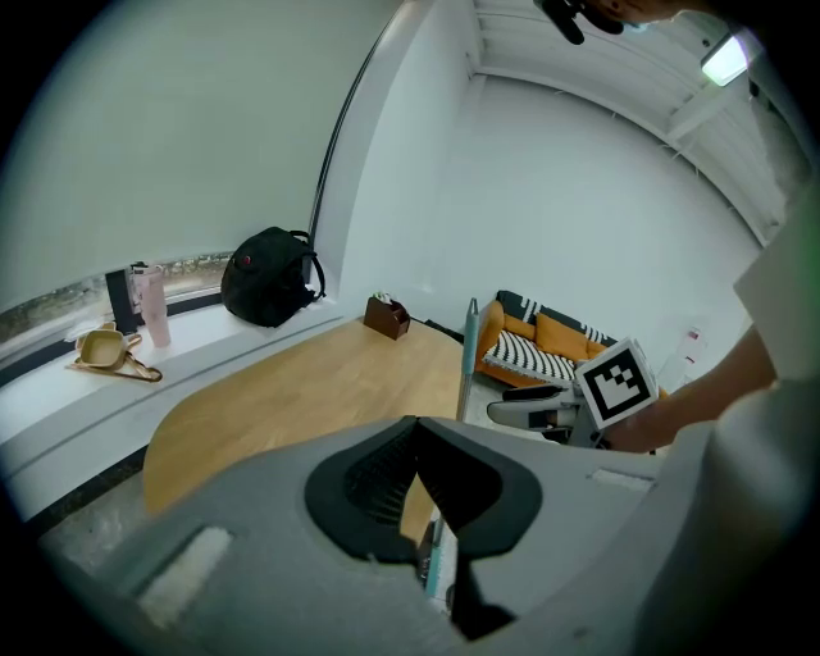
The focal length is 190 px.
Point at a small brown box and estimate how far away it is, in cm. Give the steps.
Position in the image: (388, 319)
Edges: (365, 313), (408, 323)
Span in pixels = sqrt((408 - 365)^2 + (323 - 313)^2) = 44 px
Real span ≈ 17.4 cm
Distance = focal length * real span / span in pixels = 190 * 17.4 / 44 = 75.1 cm
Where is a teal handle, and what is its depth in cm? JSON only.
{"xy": [470, 331], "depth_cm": 29.5}
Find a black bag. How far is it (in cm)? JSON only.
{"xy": [263, 278], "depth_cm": 54.3}
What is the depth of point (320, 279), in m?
0.91
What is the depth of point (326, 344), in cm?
57.5
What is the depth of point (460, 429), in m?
0.09
